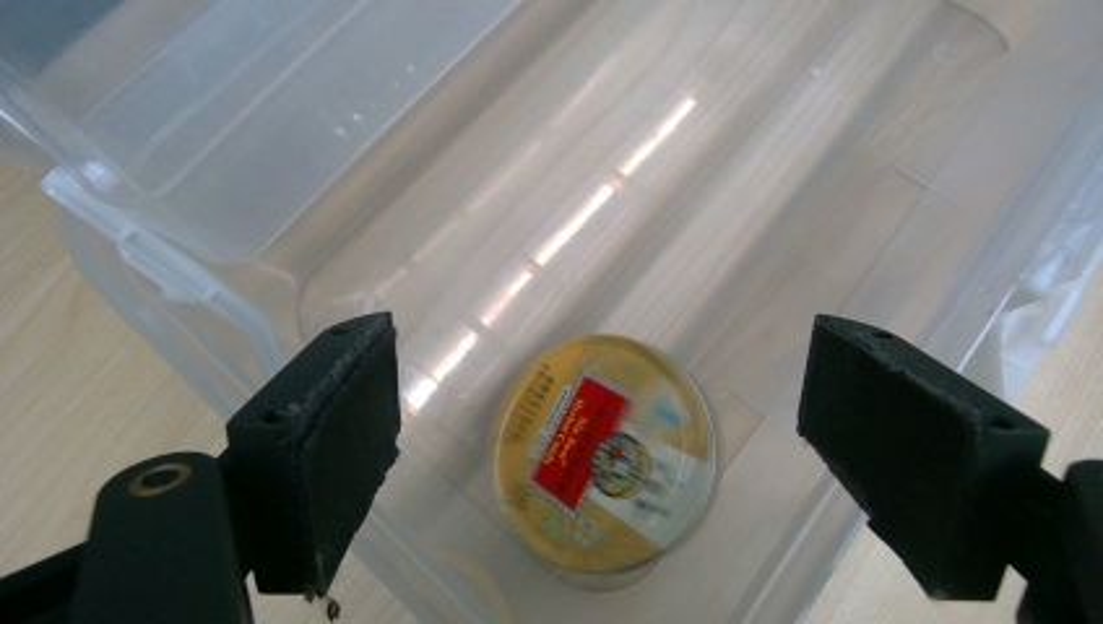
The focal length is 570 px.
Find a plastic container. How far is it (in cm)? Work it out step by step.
Position in the image: (672, 175)
Opposite edges: (120, 310), (1062, 310)
Apparent size = 1062 - 120 = 942 px
True size ≈ 37.7 cm
Depth = focal length * true size / apparent size = 570 * 37.7 / 942 = 22.8 cm
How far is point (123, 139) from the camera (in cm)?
25.8
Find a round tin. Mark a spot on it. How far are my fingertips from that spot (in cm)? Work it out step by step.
Where the fingertips would meet: at (599, 349), depth ≈ 11.4 cm
Round tin: at (602, 445), depth ≈ 18.4 cm
Forward = object depth - fingertip depth = 18.4 - 11.4 = 7.0 cm
Right of the fingertips ≈ 0.7 cm
Down from the fingertips ≈ 3.6 cm
Total distance = sqrt(forward^2 + right^2 + down^2) = sqrt(7.0^2 + 0.7^2 + 3.6^2) = 7.9 cm
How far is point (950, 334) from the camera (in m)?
0.216
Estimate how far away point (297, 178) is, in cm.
24.8
